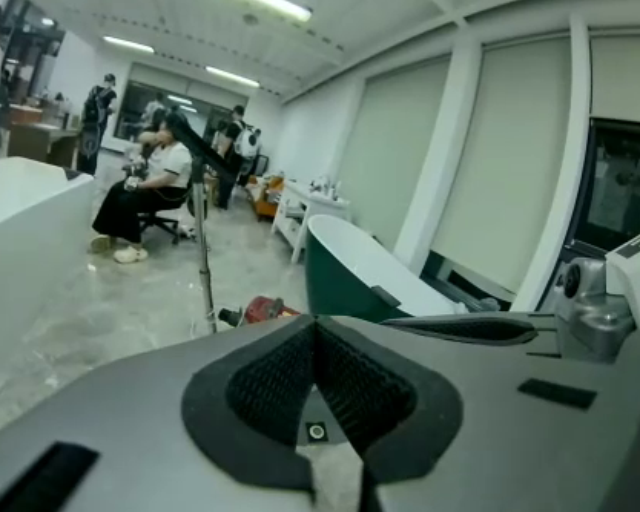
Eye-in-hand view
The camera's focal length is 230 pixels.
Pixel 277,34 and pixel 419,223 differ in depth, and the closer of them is pixel 419,223.
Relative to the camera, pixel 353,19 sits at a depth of 176 cm.
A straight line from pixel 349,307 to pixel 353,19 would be 299 cm long.
